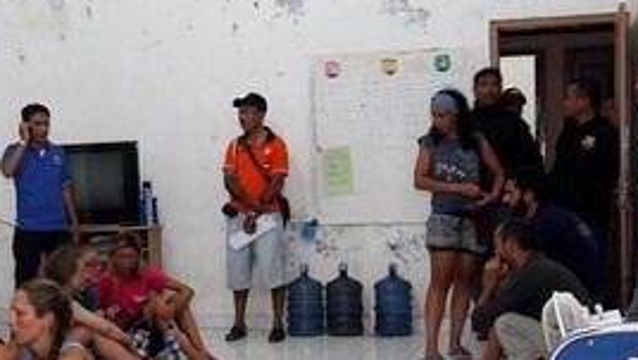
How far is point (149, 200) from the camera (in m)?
8.328
